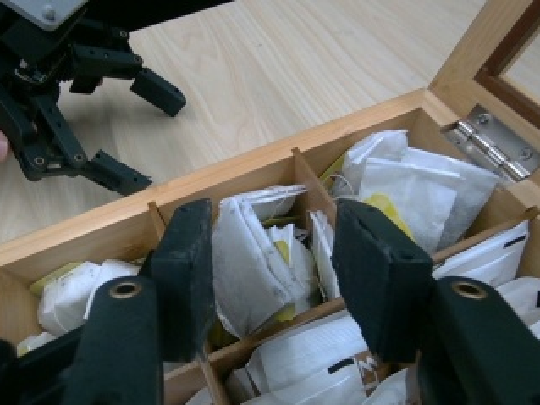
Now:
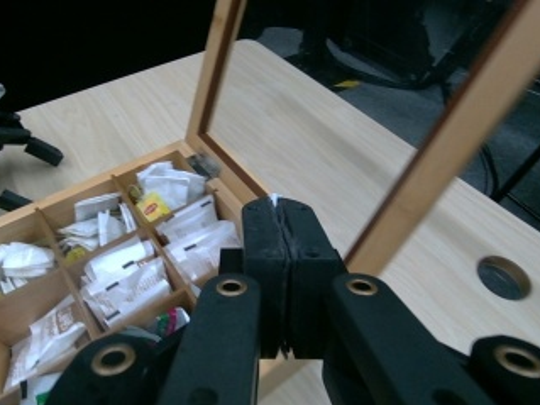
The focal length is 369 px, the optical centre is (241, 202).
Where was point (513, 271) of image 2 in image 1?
out of view
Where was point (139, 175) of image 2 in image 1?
[351, 155]
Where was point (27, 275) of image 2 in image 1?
hidden
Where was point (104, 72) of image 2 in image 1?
out of view
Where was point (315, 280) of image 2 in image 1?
on the gripper
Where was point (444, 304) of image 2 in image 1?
out of view
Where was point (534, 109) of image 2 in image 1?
out of view
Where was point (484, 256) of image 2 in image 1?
out of view
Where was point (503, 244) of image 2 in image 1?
out of view
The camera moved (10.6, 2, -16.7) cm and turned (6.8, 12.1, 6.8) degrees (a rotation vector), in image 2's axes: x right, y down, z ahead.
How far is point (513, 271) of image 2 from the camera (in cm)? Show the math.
Match in image 1: out of view, so can't triangulate
Estimated depth ≈ 36.4 cm
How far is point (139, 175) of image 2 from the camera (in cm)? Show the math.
Match in image 1: (351, 155)
Lens distortion: small
Without the rotation = (351, 155) rotated by (-6.8, -12.1, -6.8) degrees = (266, 192)
Shift in x = 266 − 139 = 127 px
Pixels from centre = 266 − 241 = 25 px
Depth = (focal length × move right − pixels from centre × move ahead) ÷ shift = (369 × 10.6 − 25 × (-16.7)) ÷ 127 = (3911.4 − (-417.5)) ÷ 127 = 4328.9 ÷ 127 = 34.1 cm
